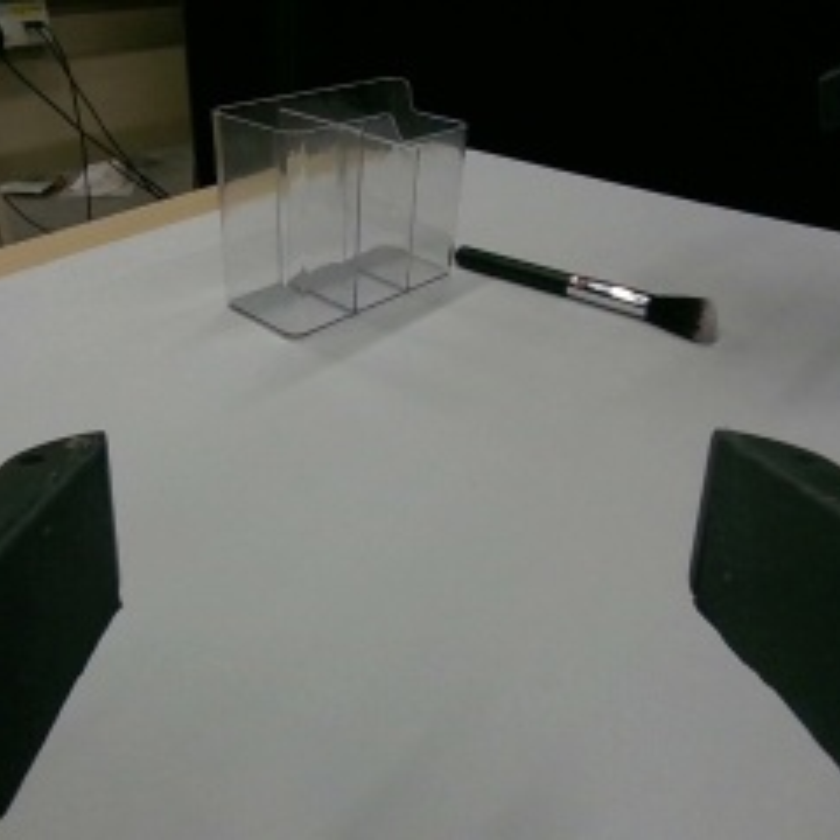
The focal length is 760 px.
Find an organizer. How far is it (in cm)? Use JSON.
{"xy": [337, 162], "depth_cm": 34.5}
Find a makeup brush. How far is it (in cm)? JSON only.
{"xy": [673, 313], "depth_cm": 40.0}
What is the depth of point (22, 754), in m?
0.074
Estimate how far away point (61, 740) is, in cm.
19.8
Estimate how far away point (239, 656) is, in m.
0.223
